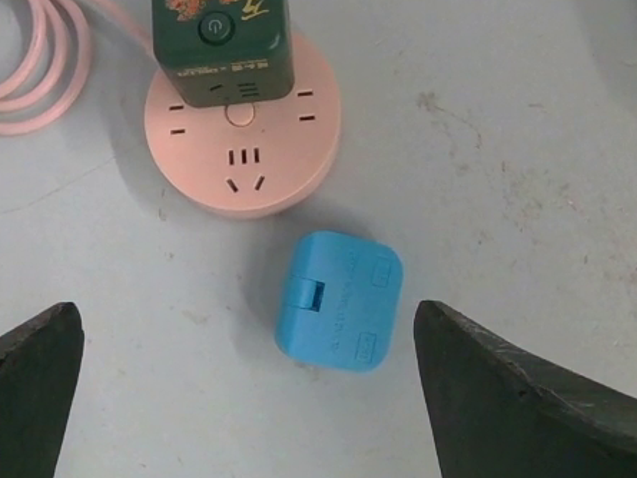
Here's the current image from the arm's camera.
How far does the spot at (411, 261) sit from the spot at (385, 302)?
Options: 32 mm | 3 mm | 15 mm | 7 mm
32 mm
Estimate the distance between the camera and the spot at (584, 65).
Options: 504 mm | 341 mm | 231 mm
341 mm
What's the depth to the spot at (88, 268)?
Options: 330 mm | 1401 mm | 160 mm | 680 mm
330 mm
